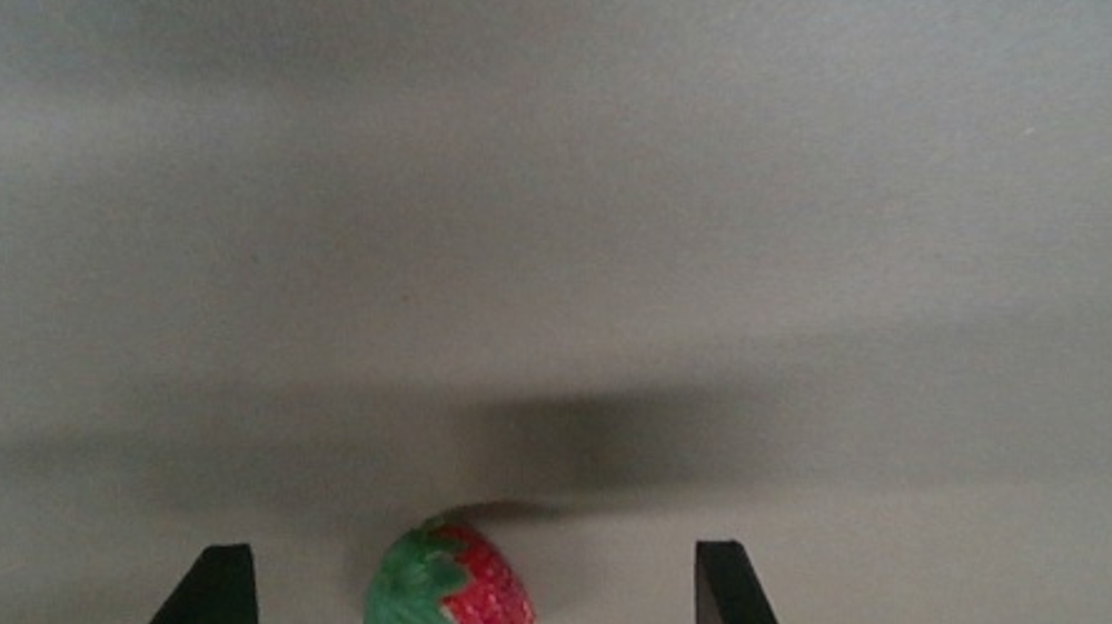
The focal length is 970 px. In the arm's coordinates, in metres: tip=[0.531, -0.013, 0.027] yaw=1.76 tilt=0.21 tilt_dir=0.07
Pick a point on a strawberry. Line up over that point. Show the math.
Strawberry: pixel (447, 605)
Spot straight below the gripper: (488, 470)
Gap right in the picture ≈ -0.006 m
Gap up in the picture ≈ -0.017 m
Picture right, in the arm's axes = (cos(yaw), sin(yaw)) = (cos(1.76), sin(1.76)) = (-0.188, 0.982)
Picture up, in the arm's axes = (-sin(yaw), cos(yaw)) = (-0.982, -0.188)
Move = gap right × picture right + gap up × picture up = -0.006 × (-0.188, 0.982) + (-0.017) × (-0.982, -0.188) = (0.018, -0.003) m
New position = tip + move = (0.531, -0.013) + (0.018, -0.003) = (0.549, -0.016) m
Length of the move = √(0.018² + (-0.003)²) = 0.018 m
Lined up already (within 0.02 m)? 0.018 < 0.02, so yes
